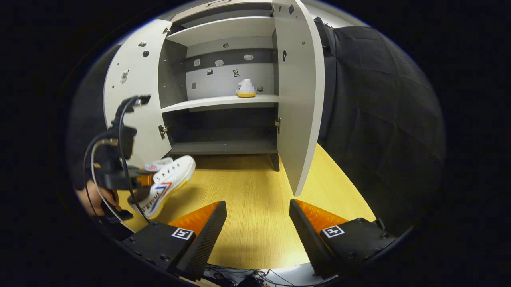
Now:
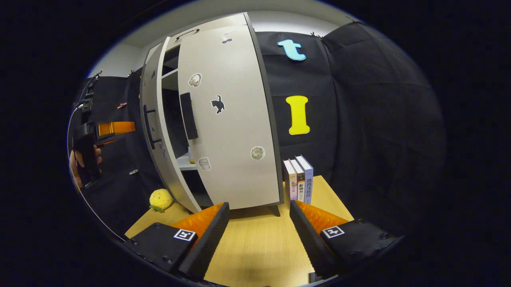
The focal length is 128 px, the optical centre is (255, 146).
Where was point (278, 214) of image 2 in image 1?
[277, 169]
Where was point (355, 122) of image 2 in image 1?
[351, 98]
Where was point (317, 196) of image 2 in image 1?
[313, 157]
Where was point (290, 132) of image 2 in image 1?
hidden
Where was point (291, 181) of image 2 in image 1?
hidden
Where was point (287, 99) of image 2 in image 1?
hidden
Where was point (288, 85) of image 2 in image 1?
hidden
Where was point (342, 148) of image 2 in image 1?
[335, 121]
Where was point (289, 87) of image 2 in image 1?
hidden
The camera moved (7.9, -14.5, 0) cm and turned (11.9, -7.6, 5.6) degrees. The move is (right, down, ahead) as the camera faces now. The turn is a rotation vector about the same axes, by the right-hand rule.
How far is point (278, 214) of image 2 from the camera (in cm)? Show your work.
In image 1: (277, 169)
Lens distortion: too large to triangulate
Estimated depth ~ 50.4 cm
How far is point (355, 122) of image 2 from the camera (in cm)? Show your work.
In image 1: (351, 98)
Lens distortion: too large to triangulate
Estimated depth ~ 65.0 cm
